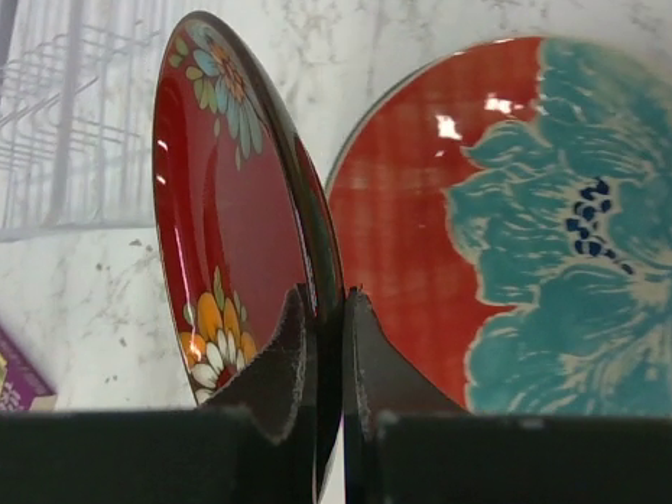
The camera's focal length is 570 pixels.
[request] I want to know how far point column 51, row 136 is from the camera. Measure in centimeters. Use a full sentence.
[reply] From where the picture was taken, point column 51, row 136 is about 63.4 centimetres away.
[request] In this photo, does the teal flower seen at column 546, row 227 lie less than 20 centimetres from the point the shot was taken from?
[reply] no
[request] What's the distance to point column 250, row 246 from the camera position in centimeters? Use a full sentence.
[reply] The distance between the lens and point column 250, row 246 is 19.2 centimetres.
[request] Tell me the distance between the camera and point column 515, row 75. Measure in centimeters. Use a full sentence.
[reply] The picture puts point column 515, row 75 at a depth of 28.5 centimetres.
